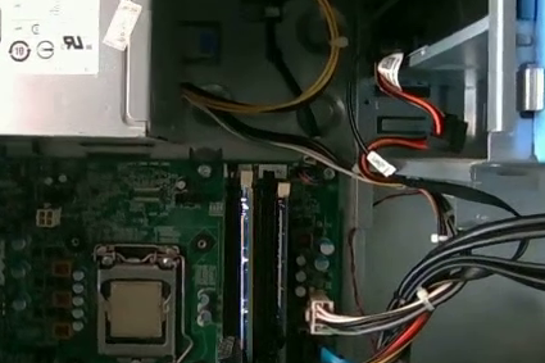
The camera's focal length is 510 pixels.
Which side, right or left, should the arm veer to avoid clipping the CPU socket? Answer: right
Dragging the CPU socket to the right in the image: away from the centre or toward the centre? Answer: toward the centre
